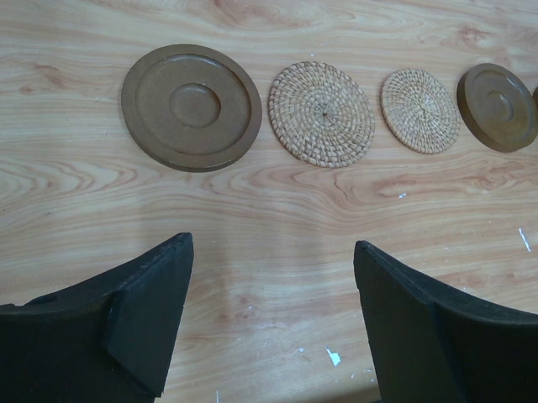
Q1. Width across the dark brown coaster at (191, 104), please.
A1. 10.9 centimetres.

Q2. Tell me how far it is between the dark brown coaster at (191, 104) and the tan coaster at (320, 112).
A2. 11.6 centimetres.

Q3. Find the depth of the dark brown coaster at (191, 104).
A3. 26.5 centimetres.

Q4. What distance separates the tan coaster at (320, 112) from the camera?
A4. 30.1 centimetres.

